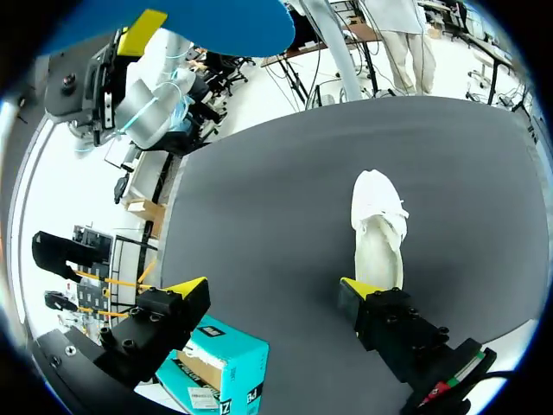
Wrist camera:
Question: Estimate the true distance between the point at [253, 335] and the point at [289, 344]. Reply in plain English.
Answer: 10.2 cm

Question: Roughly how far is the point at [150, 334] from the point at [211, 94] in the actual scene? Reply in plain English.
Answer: Best guess: 323.1 cm.

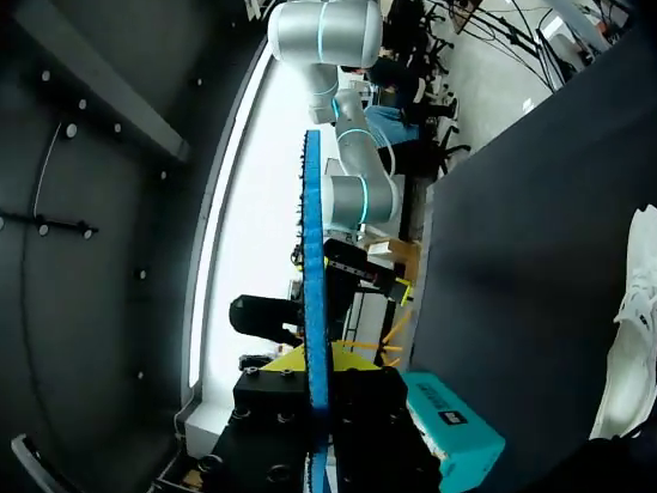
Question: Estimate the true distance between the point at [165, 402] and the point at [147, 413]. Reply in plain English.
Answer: 37.6 cm

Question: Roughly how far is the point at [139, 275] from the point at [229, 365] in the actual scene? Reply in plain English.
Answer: Best guess: 175.0 cm.

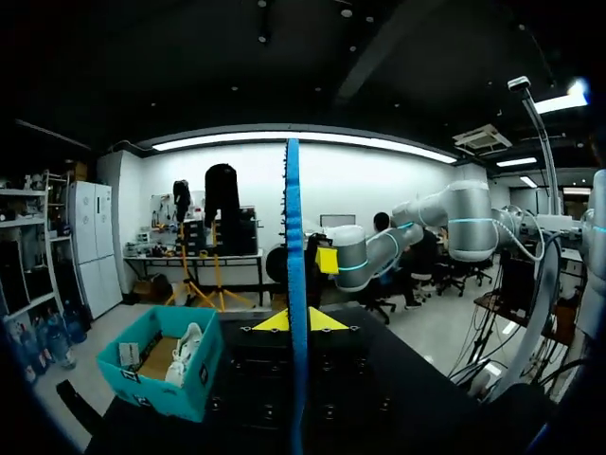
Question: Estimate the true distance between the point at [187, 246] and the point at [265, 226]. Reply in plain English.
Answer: 128.2 cm

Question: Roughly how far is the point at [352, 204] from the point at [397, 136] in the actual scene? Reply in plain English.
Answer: Best guess: 157.5 cm.

